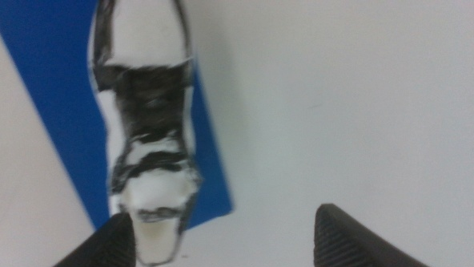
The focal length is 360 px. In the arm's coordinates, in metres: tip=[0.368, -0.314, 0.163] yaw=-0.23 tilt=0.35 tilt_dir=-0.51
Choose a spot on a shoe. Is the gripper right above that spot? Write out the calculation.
Shoe: at (140, 43)
Going straight down, the gripper lands at: (170, 135)
Offset right in the picture ~ -0.009 m
Offset up in the picture ~ 0.048 m
Picture right, in the arm's axes = (cos(yaw), sin(yaw)) = (cos(-0.23), sin(-0.23)) = (0.974, -0.228)
Picture up, in the arm's axes = (-sin(yaw), cos(yaw)) = (0.228, 0.974)
Move = offset right * picture right + offset up * picture up = -0.009 * (0.974, -0.228) + 0.048 * (0.228, 0.974) = (0.002, 0.049) m
Goal = tip + move = (0.368, -0.314) + (0.002, 0.049) = (0.370, -0.265) m
Distance to move = sqrt(0.002**2 + 0.049**2) = 0.049 m
Lined up (within 0.02 m)? 0.049 >= 0.02, so no
